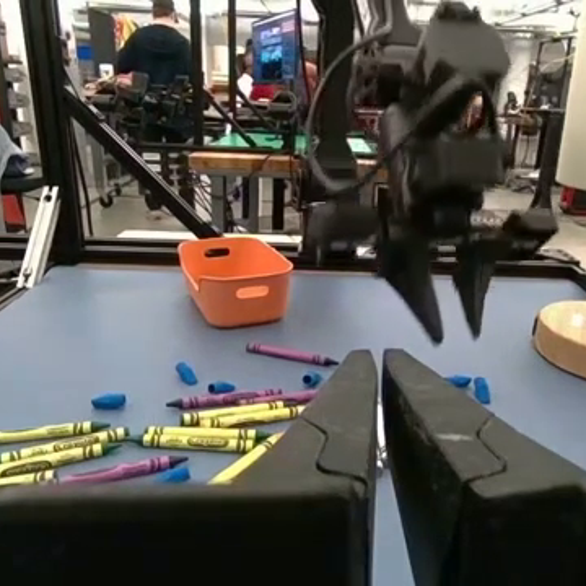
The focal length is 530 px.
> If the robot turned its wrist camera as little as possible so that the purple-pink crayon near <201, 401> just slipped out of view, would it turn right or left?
Right.
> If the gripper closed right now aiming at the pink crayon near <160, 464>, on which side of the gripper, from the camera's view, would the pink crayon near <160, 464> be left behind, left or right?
Left.
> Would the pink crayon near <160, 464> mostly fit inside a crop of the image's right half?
No.
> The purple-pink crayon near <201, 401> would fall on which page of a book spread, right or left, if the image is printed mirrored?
Right.
